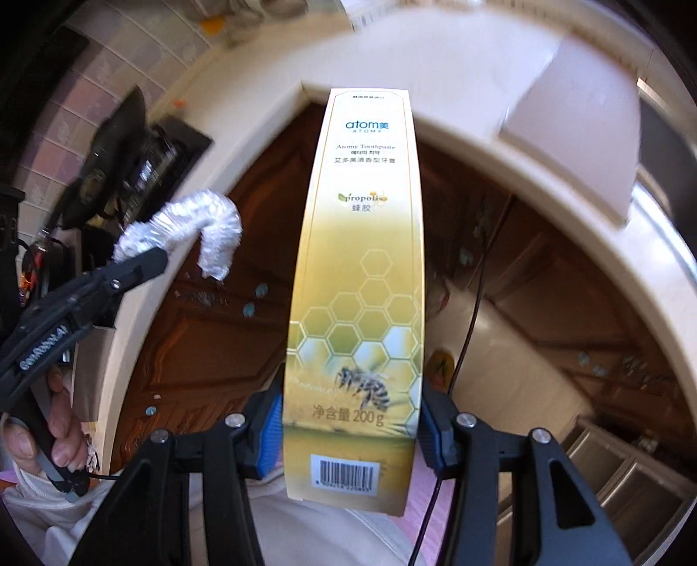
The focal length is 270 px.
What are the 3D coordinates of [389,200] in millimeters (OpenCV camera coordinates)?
(16, -40, 103)

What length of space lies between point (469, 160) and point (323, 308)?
0.244 metres

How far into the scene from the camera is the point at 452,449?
0.065 metres

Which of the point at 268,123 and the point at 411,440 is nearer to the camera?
the point at 411,440

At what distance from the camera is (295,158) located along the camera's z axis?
16.89 inches

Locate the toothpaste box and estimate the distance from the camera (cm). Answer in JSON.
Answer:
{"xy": [357, 279], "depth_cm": 9.7}

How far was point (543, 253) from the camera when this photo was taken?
11.34 inches

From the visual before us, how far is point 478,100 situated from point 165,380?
82.3 centimetres

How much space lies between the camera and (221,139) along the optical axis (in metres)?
0.336

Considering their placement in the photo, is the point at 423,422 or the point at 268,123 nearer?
the point at 423,422

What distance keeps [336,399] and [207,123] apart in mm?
534

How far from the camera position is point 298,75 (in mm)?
310

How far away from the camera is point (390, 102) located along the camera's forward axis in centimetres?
12.0

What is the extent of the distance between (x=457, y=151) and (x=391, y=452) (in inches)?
10.93

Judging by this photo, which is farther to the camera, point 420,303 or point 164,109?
point 164,109

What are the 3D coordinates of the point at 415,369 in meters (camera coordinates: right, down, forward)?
(0.022, 0.023, 0.085)

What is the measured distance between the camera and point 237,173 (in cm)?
34.4

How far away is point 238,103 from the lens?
13.68 inches
